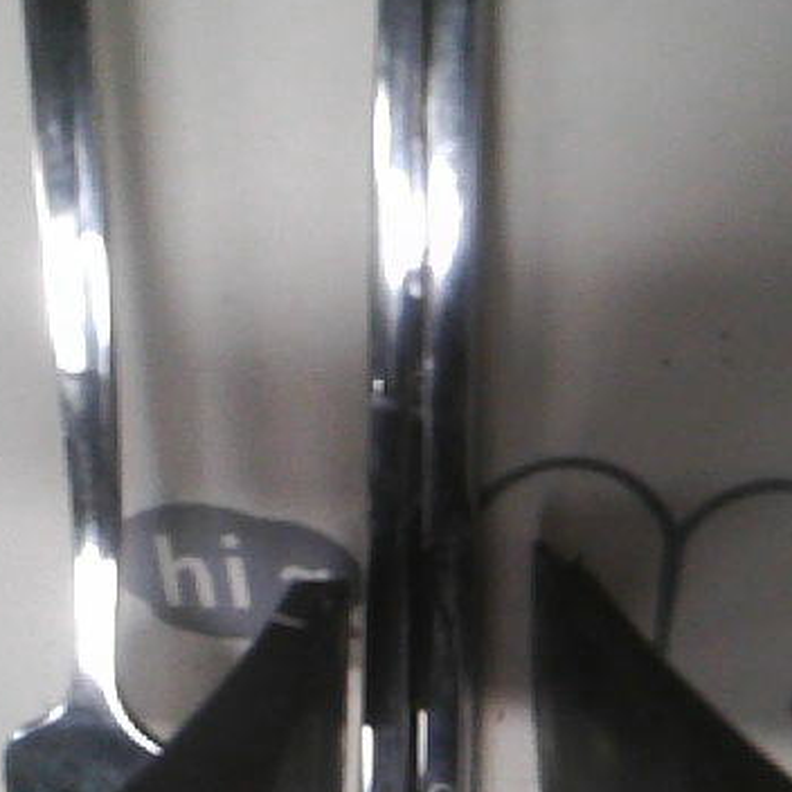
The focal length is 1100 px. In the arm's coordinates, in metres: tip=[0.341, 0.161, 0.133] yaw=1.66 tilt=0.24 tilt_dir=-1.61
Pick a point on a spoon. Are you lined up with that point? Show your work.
Spoon: at (70, 757)
Spot straight below the gripper: (476, 609)
Error right in the picture ≈ -0.047 m
Error up in the picture ≈ -0.018 m
Picture right, in the arm's axes = (cos(yaw), sin(yaw)) = (cos(1.66), sin(1.66)) = (-0.089, 0.996)
Picture up, in the arm's axes = (-sin(yaw), cos(yaw)) = (-0.996, -0.089)
Move = error right × picture right + error up × picture up = -0.047 × (-0.089, 0.996) + (-0.018) × (-0.996, -0.089) = (0.022, -0.045) m
New position = tip + move = (0.341, 0.161) + (0.022, -0.045) = (0.363, 0.116) m
Distance to move = √(0.022² + (-0.045)²) = 0.050 m
Lined up (within 0.02 m)? 0.050 ≥ 0.02, so no
